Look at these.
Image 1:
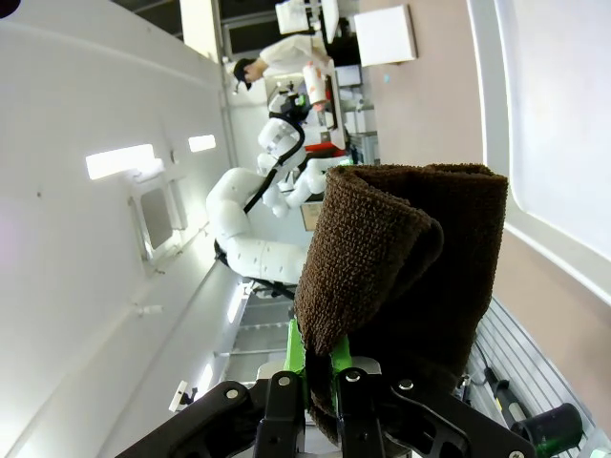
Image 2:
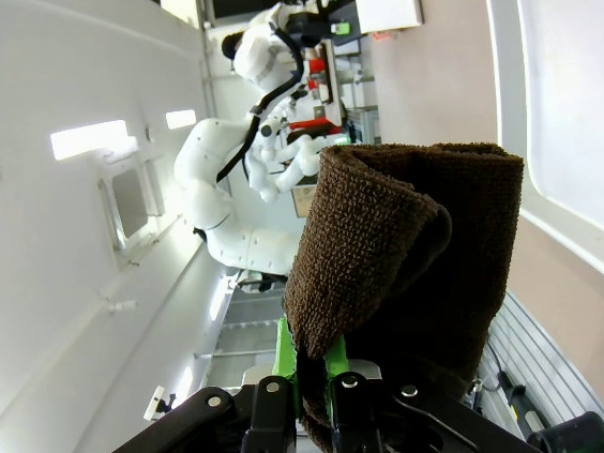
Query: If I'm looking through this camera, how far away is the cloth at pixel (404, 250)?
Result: 0.11 metres.
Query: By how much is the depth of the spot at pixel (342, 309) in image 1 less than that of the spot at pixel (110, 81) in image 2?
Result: 2.75 metres.
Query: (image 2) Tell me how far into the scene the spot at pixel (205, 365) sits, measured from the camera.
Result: 4.17 metres.
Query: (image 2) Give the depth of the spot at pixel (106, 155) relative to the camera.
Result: 2.74 metres.
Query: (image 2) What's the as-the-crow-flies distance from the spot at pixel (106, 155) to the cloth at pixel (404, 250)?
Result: 3.10 metres.
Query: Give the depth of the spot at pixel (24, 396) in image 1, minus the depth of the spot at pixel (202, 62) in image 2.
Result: -4.07 metres.
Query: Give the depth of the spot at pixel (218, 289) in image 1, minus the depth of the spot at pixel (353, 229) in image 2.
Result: 4.52 metres.
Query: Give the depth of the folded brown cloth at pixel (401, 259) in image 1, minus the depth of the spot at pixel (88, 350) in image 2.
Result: -2.10 metres.
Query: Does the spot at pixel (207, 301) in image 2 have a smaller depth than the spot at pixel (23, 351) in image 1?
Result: No.
